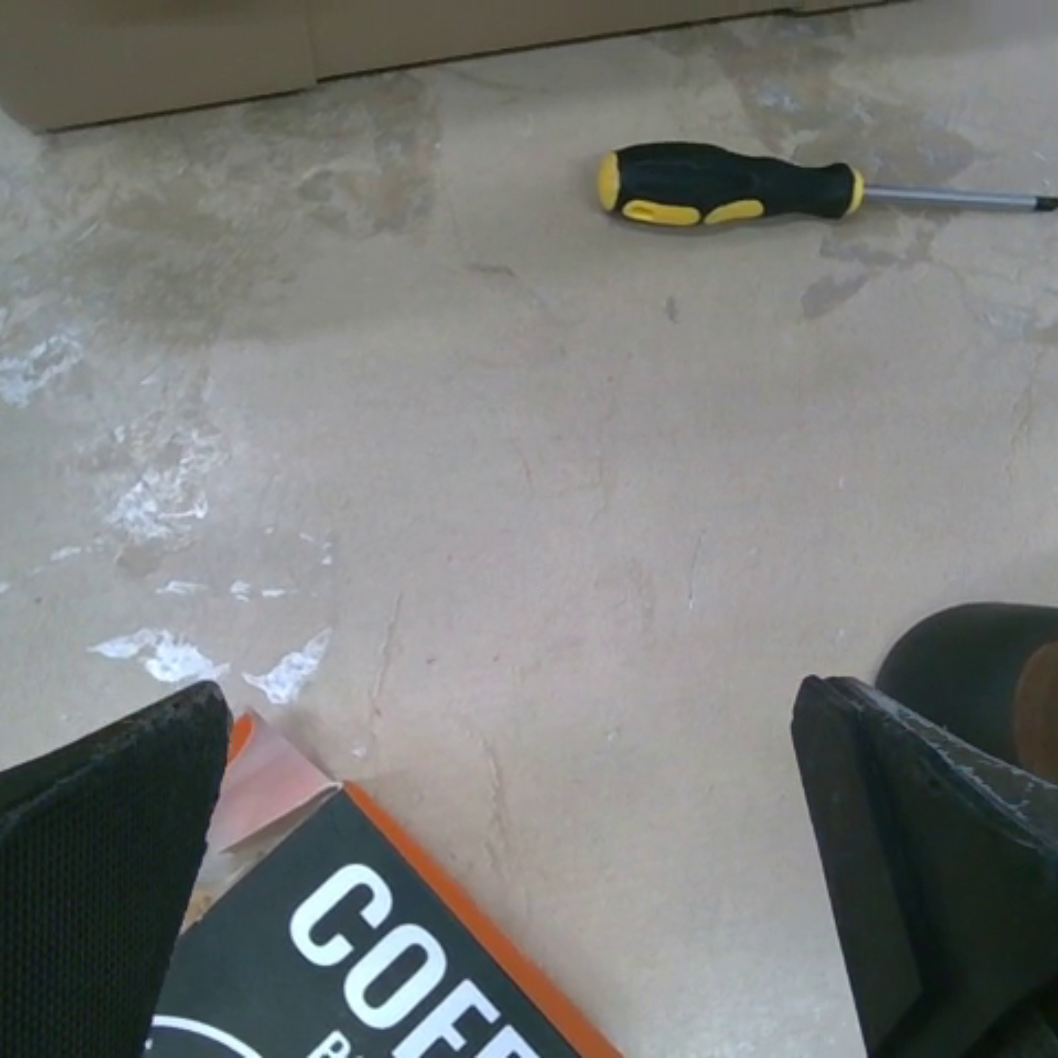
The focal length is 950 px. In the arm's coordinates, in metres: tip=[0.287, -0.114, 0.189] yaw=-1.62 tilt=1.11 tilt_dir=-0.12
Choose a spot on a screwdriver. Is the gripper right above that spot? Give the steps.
Screwdriver: pixel (677, 186)
Spot straight below the gripper: (474, 745)
Error right in the picture ≈ 0.065 m
Error up in the picture ≈ 0.198 m
Picture right, in the arm's axes = (cos(yaw), sin(yaw)) = (cos(-1.62), sin(-1.62)) = (-0.049, -0.999)
Picture up, in the arm's axes = (-sin(yaw), cos(yaw)) = (0.999, -0.049)
Move = error right · picture right + error up · picture up = 0.065 · (-0.049, -0.999) + 0.198 · (0.999, -0.049) = (0.195, -0.075) m
Goal = tip + move = (0.287, -0.114) + (0.195, -0.075) = (0.482, -0.189) m
Length of the move = √(0.195² + (-0.075)²) = 0.209 m
Lined up (within 0.02 m)? 0.209 ≥ 0.02, so no
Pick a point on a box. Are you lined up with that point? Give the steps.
Box: pixel (80, 60)
Spot straight below the gripper: (474, 745)
Error right in the picture ≈ -0.136 m
Error up in the picture ≈ 0.211 m
Picture right, in the arm's axes = (cos(yaw), sin(yaw)) = (cos(-1.62), sin(-1.62)) = (-0.049, -0.999)
Picture up, in the arm's axes = (-sin(yaw), cos(yaw)) = (0.999, -0.049)
Move = error right · picture right + error up · picture up = -0.136 · (-0.049, -0.999) + 0.211 · (0.999, -0.049) = (0.217, 0.126) m
Goal = tip + move = (0.287, -0.114) + (0.217, 0.126) = (0.504, 0.012) m
Length of the move = √(0.217² + 0.126²) = 0.251 m
Lined up (within 0.02 m)? 0.251 ≥ 0.02, so no
